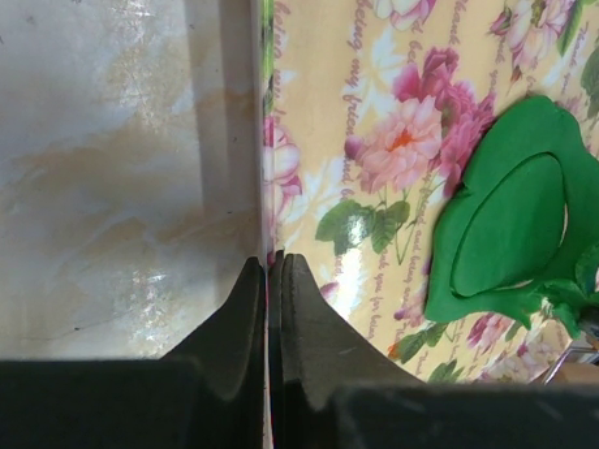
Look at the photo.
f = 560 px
**Would you say point x=423, y=150 lies more than 0.2 m from where the camera is?
[1] No [2] Yes**
1

**i need the depth for point x=393, y=173
[1] 0.24 m [2] 0.17 m**
2

**Estimate how far from the lens point x=72, y=268 is.
[1] 0.12 m [2] 0.04 m [3] 0.20 m [4] 0.07 m**
1

**Give me the range from the camera to point x=194, y=173.
[1] 0.23 m [2] 0.13 m**
2

**Which is the more faraway one, point x=145, y=9 or point x=453, y=93?
[1] point x=453, y=93 [2] point x=145, y=9**
1

**What's the camera's distance to point x=27, y=43?
[1] 0.09 m [2] 0.05 m**
1

